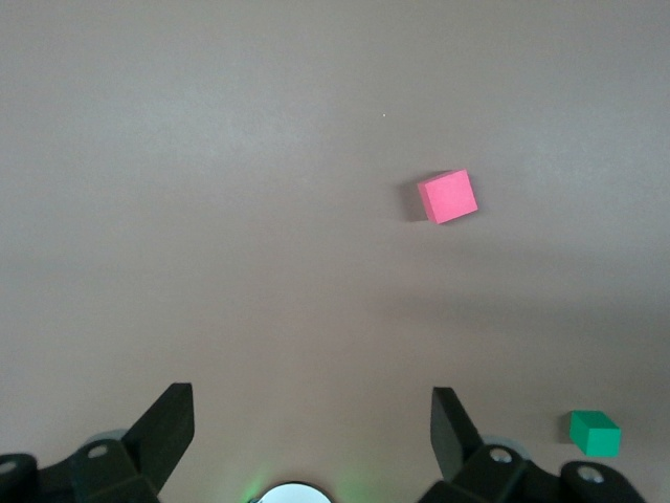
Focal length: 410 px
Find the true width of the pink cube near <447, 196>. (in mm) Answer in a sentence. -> The width across the pink cube near <447, 196> works out to 66mm.
